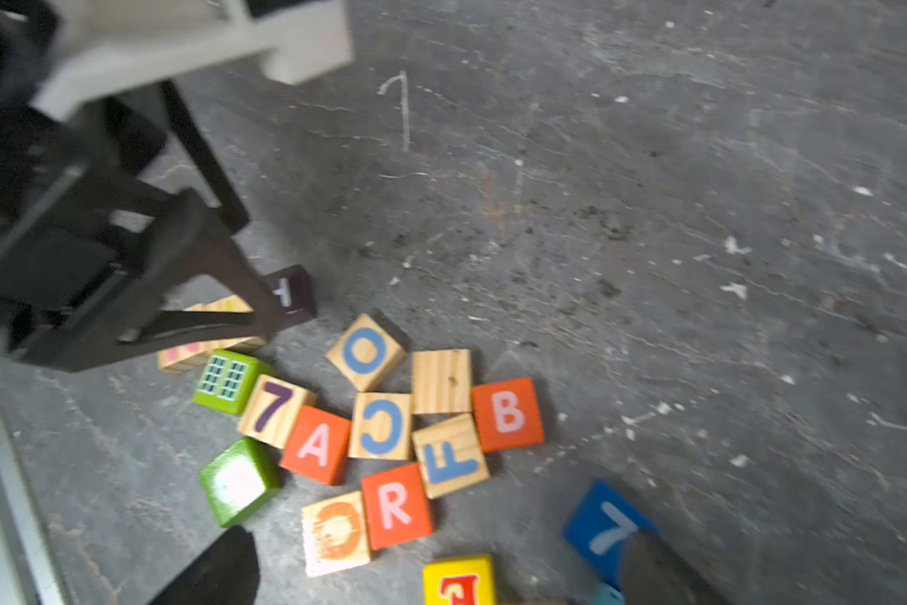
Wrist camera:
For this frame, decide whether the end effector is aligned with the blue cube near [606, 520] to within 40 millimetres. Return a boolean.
false

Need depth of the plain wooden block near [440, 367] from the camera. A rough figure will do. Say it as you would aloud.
two hundred twenty-five millimetres

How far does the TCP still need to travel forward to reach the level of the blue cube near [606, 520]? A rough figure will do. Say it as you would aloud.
sixty-six millimetres

